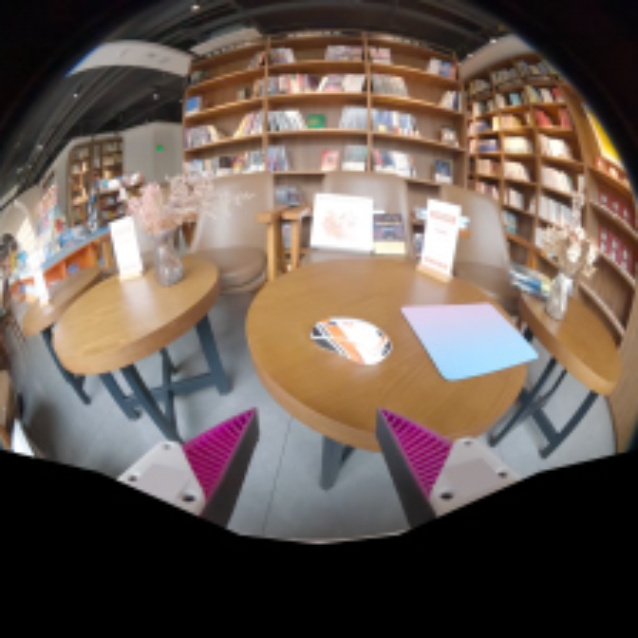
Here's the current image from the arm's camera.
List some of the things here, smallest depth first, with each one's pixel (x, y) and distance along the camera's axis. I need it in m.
- round patterned coaster: [354, 340], 0.356 m
- pink blue mouse pad: [462, 340], 0.399 m
- glass vase: [166, 260], 0.545 m
- white sign stand: [442, 217], 0.565 m
- white sign stand: [123, 234], 0.578 m
- dark book: [388, 237], 1.090 m
- beige chair: [385, 192], 1.121 m
- beige chair: [482, 257], 1.122 m
- beige chair: [229, 234], 1.209 m
- dark book: [442, 172], 1.698 m

